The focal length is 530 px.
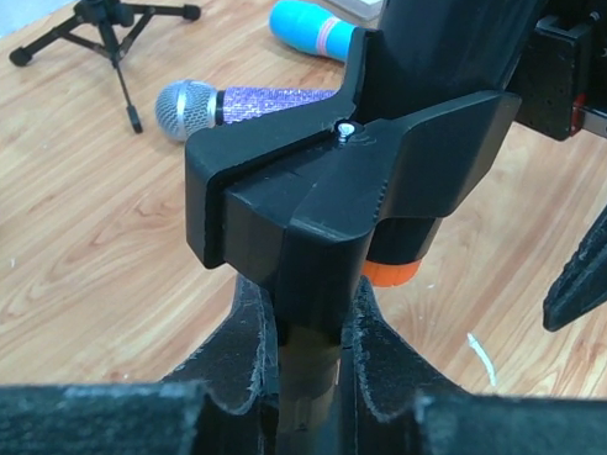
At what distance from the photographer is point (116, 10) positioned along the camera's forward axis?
0.484 metres

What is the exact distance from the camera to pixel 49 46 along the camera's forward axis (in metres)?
0.572

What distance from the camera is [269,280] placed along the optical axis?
10.1 cm

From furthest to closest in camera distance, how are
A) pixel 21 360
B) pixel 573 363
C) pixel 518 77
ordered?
pixel 21 360
pixel 573 363
pixel 518 77

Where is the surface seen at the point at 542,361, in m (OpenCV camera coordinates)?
(0.140, 0.079, 0.308)

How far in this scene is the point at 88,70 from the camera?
536 mm

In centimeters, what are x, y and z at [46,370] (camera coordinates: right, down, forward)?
(-15.7, 8.7, 32.9)

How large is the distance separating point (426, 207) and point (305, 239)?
4.9 cm

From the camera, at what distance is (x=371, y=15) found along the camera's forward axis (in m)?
0.521

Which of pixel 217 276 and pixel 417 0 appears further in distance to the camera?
pixel 217 276

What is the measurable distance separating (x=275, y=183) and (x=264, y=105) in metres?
0.332

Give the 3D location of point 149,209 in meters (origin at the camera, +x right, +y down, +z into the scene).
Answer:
(-0.117, -0.014, 0.410)

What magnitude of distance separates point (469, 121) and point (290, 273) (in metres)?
0.056

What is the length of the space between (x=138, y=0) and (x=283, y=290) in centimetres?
62.2

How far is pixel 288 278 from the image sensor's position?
3.82 inches

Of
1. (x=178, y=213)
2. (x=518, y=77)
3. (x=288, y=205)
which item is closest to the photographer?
(x=288, y=205)

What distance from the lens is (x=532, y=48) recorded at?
8.46 inches

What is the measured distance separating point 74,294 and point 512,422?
0.372 m

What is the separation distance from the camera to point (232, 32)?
1.853 feet

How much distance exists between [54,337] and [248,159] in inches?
11.70

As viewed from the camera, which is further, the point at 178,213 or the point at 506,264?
the point at 178,213

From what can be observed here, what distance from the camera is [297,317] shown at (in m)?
0.102
